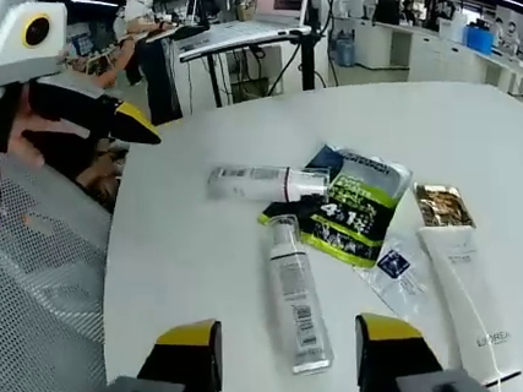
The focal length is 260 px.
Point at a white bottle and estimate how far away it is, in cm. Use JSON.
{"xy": [300, 324], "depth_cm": 14.3}
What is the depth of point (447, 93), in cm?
53.1
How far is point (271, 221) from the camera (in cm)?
24.3
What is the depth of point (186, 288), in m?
0.19
